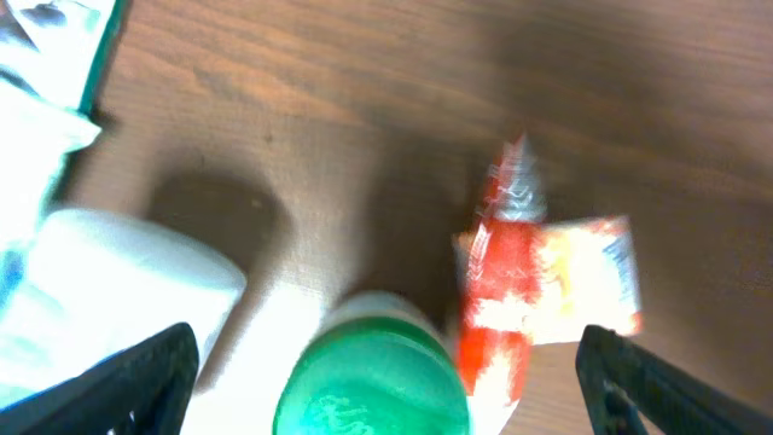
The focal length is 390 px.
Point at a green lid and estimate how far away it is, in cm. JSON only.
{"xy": [375, 386], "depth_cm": 12.2}
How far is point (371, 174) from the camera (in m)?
0.213
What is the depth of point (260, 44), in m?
0.217
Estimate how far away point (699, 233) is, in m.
0.211
